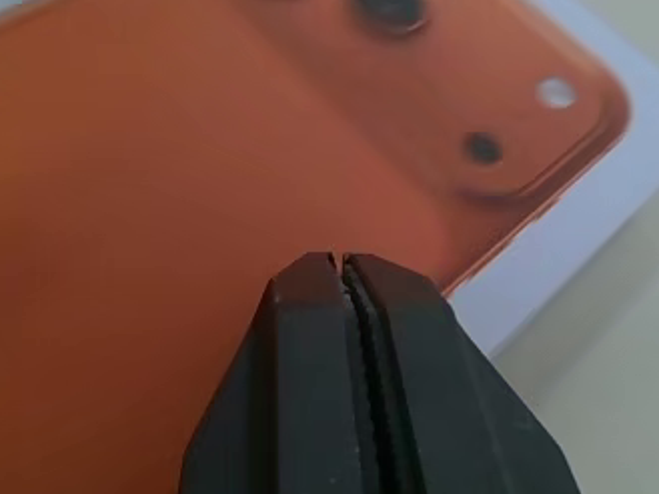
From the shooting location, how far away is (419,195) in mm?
119

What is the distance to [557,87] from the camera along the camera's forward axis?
0.453 feet

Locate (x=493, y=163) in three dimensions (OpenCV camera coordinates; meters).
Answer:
(0.025, -0.013, 0.125)

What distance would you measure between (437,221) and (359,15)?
38 millimetres

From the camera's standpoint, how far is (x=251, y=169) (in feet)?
0.367

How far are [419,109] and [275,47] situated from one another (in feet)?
0.081

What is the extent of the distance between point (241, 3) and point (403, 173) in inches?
1.51

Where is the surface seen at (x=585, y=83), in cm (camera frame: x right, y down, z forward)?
(4.5, -2.9, 14.2)

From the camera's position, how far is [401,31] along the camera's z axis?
0.432ft

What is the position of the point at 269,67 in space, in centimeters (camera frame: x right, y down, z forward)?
(-0.9, -2.8, 12.1)

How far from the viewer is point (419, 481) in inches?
2.41

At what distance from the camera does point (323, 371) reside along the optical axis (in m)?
0.069

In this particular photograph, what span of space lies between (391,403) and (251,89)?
65mm

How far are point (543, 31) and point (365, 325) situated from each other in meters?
0.088

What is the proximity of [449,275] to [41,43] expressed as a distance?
0.068 metres

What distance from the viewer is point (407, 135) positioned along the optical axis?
12.3cm

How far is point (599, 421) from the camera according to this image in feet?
0.456

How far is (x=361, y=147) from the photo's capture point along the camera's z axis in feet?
0.395
